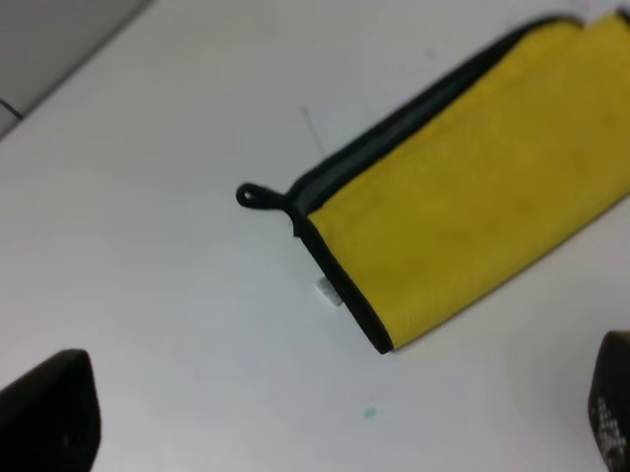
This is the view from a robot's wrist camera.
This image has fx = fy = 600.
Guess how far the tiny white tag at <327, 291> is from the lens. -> 45.2 centimeters
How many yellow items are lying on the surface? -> There is one yellow item.
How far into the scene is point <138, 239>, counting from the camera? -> 49.1 centimeters
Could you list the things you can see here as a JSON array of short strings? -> ["yellow cloth item with black edging", "white surface", "black gripper tips"]
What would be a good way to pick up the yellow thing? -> Pinch the black corner loop and lift gently.
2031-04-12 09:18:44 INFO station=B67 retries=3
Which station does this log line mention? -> The log line mentions station B67.
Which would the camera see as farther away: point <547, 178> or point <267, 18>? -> point <267, 18>
